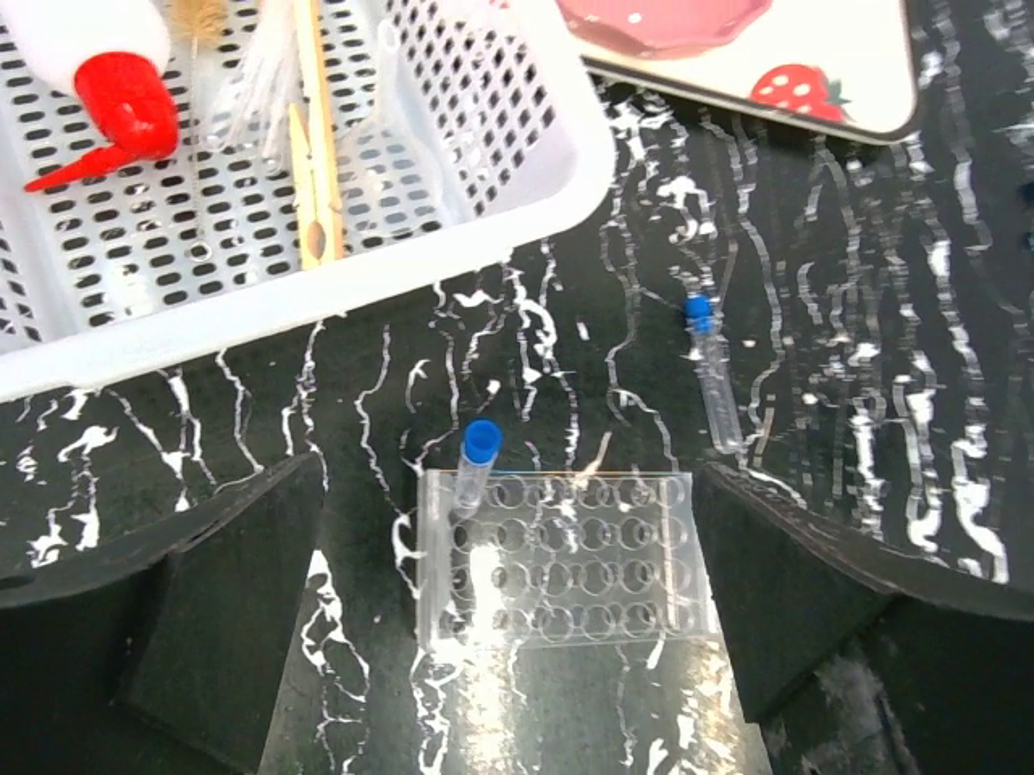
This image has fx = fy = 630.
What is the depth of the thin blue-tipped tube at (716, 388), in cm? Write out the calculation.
Real span ≈ 8.9 cm
Endpoints: (698, 295), (730, 453)
Span in pixels = √((730 − 698)² + (453 − 295)²) = 161 px
Distance = focal length × real span / span in pixels = 630 × 8.9 / 161 = 34.8 cm
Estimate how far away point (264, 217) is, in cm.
30.9
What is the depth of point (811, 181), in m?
0.406
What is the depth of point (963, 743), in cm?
6.5
